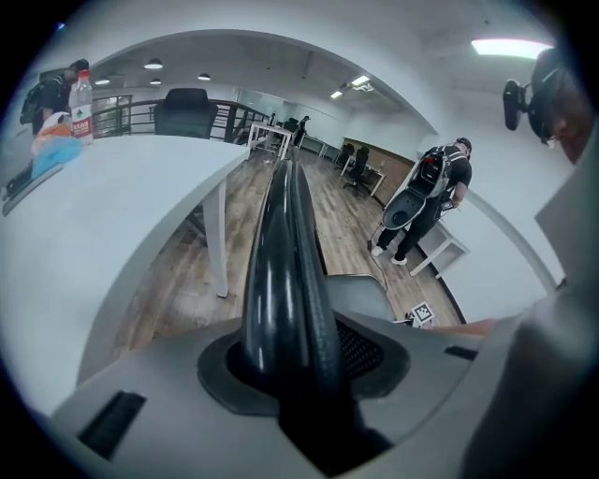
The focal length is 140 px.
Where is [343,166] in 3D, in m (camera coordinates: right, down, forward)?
(1.516, -2.773, 4.692)

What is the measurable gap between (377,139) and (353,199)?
293.1cm

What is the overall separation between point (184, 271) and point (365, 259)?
167.2cm

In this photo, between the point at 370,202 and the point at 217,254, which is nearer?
the point at 217,254

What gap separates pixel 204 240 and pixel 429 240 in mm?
3636

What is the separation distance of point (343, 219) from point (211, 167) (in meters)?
2.036

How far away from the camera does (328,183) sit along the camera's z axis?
125.44 inches

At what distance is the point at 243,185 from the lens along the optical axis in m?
1.781

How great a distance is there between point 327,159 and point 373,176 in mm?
2967

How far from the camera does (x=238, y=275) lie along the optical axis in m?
0.901

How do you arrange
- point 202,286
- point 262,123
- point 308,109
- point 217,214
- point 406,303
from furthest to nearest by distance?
1. point 308,109
2. point 262,123
3. point 406,303
4. point 202,286
5. point 217,214

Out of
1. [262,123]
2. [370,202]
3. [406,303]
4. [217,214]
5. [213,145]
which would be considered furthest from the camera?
[370,202]

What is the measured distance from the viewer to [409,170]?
279.6cm

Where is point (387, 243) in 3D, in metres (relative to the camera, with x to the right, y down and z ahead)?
(1.030, 0.021, 1.576)

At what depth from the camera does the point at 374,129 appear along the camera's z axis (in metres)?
3.899

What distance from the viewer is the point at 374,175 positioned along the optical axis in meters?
3.705

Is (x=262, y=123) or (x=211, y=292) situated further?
(x=262, y=123)

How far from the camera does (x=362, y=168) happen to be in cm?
321.0

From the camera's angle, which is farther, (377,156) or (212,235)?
(377,156)

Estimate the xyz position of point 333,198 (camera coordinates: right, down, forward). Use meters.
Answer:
(0.589, -0.813, 2.563)

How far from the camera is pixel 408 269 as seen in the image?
1729 millimetres

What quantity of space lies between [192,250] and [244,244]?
40.7 cm

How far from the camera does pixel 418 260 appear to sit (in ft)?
6.926
